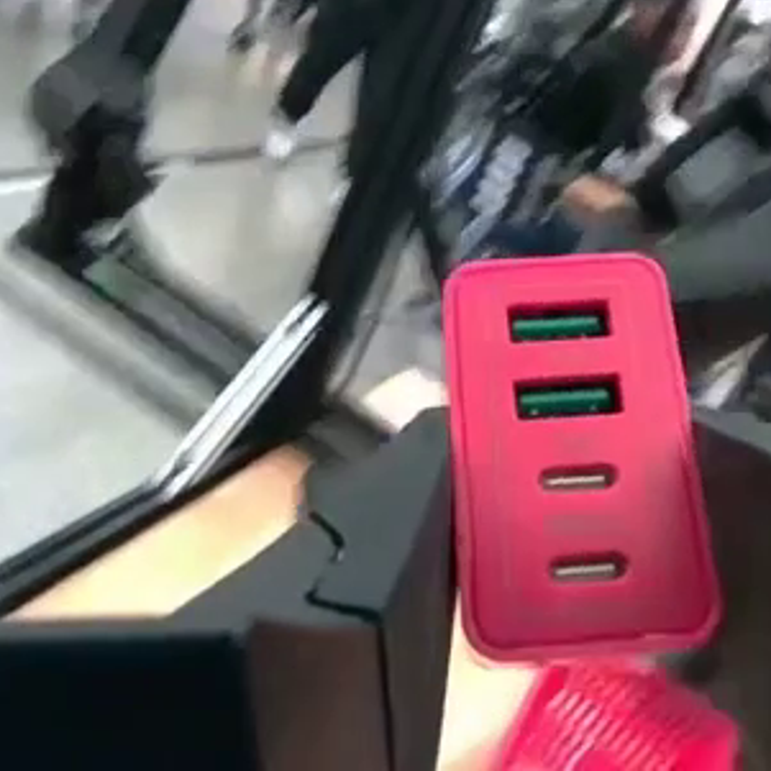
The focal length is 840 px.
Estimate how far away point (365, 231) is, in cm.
54.5
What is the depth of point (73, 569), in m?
0.445
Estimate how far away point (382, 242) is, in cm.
54.8
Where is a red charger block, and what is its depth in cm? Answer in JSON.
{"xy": [585, 544], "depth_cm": 8.8}
